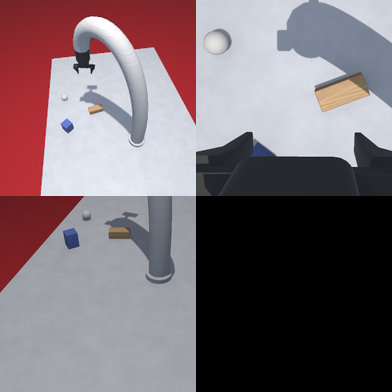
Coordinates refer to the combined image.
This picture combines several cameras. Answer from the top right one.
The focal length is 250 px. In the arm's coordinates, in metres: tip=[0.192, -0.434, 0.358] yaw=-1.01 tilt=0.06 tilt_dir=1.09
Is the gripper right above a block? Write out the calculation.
Block: pixel (342, 92)
Spot straight below the gripper: (319, 77)
Gap right in the image ≈ 0.041 m
Gap up in the image ≈ -0.021 m
Image right, in the arm's axes = (cos(yaw), sin(yaw)) = (cos(-1.01), sin(-1.01)) = (0.532, -0.847)
Image up, in the arm's axes = (-sin(yaw), cos(yaw)) = (0.847, 0.532)
Move = gap right × image right + gap up × image up = 0.041 × (0.532, -0.847) + (-0.021) × (0.847, 0.532) = (0.004, -0.046) m
New position = tip + move = (0.192, -0.434) + (0.004, -0.046) = (0.196, -0.480) m
Length of the move = √(0.004² + (-0.046)²) = 0.046 m
Lined up (within 0.02 m)? 0.046 ≥ 0.02, so no
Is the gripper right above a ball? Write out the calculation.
Ball: pixel (216, 42)
Spot straight below the gripper: (319, 77)
Gap right in the image ≈ -0.174 m
Gap up in the image ≈ 0.063 m
Image right, in the arm's axes = (cos(yaw), sin(yaw)) = (cos(-1.01), sin(-1.01)) = (0.532, -0.847)
Image up, in the arm's axes = (-sin(yaw), cos(yaw)) = (0.847, 0.532)
Move = gap right × image right + gap up × image up = -0.174 × (0.532, -0.847) + 0.063 × (0.847, 0.532) = (-0.039, 0.181) m
New position = tip + move = (0.192, -0.434) + (-0.039, 0.181) = (0.153, -0.253) m
Length of the move = √((-0.039)² + 0.181²) = 0.185 m
Lined up (within 0.02 m)? 0.185 ≥ 0.02, so no
